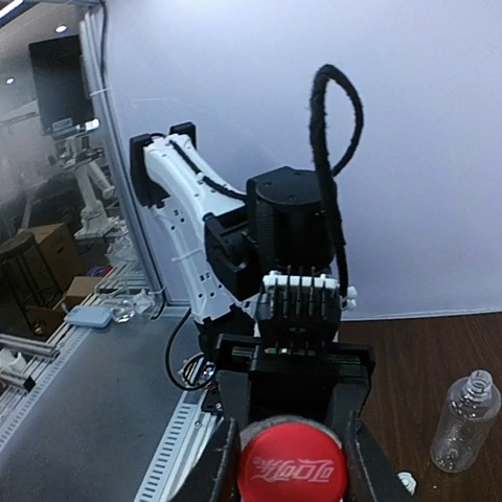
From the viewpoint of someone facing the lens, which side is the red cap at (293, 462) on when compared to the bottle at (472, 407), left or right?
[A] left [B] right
[B] right

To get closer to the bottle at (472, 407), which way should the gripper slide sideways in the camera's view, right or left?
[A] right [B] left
[A] right

